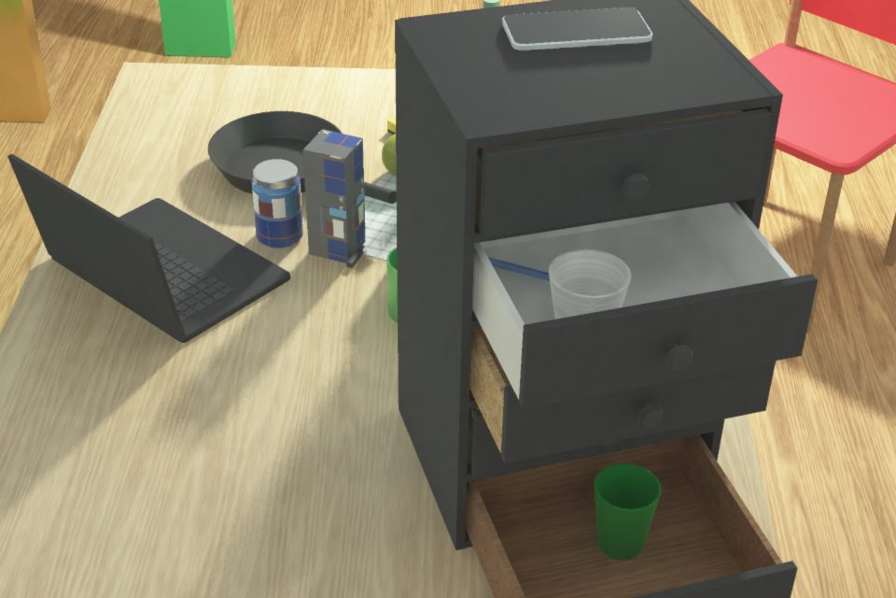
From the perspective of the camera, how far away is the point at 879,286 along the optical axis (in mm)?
3393

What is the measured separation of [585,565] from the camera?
1.71 metres

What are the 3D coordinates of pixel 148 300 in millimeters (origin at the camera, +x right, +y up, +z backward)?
(-439, -2, -2045)

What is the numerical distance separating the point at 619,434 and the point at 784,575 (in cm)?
25.4

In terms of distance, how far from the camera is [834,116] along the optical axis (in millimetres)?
3126

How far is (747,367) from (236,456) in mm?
712

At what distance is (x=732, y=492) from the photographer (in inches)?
66.80

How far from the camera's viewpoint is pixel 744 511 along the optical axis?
5.485 feet

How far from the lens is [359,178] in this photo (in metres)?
2.19

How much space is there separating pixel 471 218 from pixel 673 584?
551mm

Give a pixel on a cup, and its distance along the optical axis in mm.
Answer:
(624,524), 1664 mm

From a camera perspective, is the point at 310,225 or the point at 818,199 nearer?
the point at 310,225

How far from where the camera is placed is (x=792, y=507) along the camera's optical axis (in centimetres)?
279.1

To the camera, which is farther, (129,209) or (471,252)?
(129,209)

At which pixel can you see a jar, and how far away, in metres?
[277,203], 2.201 metres

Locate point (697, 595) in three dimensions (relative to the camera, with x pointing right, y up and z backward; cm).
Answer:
(27.8, -33.0, -155.3)

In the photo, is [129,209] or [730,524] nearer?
[730,524]

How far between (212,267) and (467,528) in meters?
0.68

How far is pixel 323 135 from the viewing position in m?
2.16
